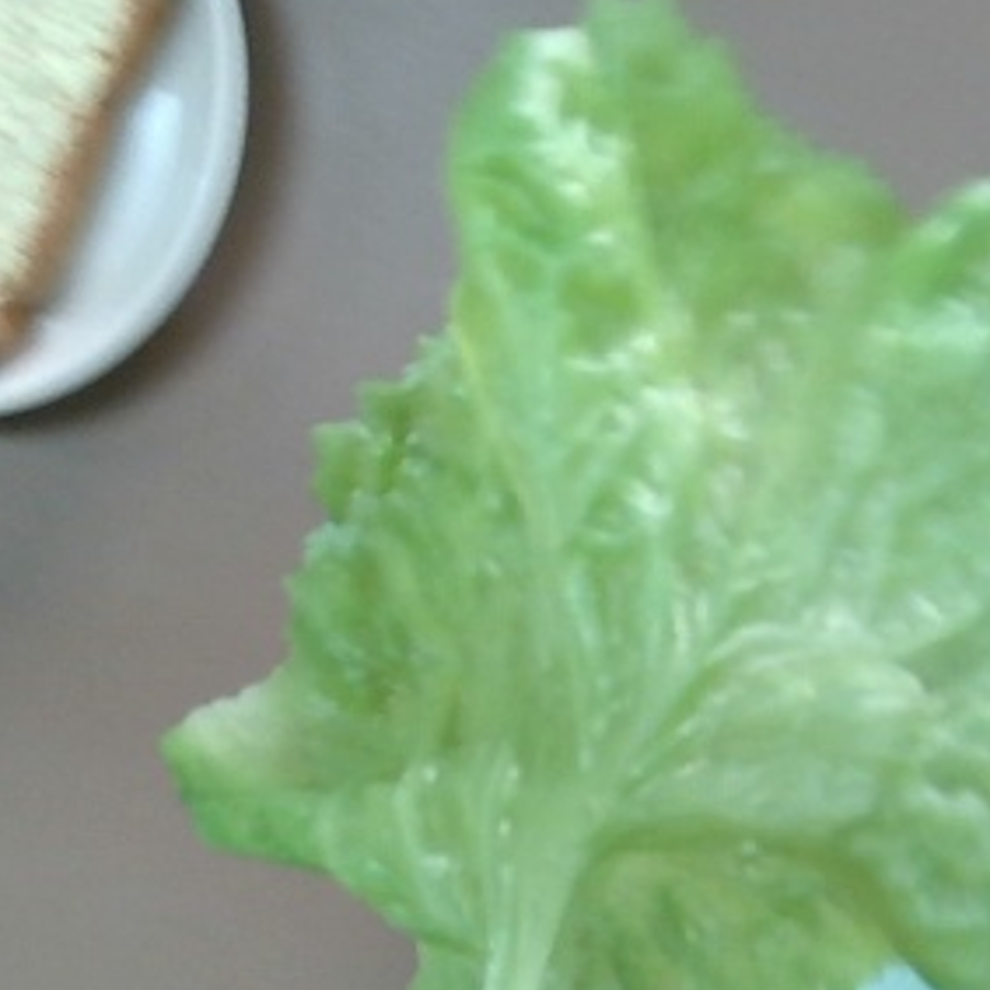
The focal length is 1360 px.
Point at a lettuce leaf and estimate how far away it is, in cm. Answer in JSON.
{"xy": [732, 638], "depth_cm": 13.7}
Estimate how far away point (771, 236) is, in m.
0.149
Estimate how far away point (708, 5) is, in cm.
39.1
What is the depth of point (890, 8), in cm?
38.5
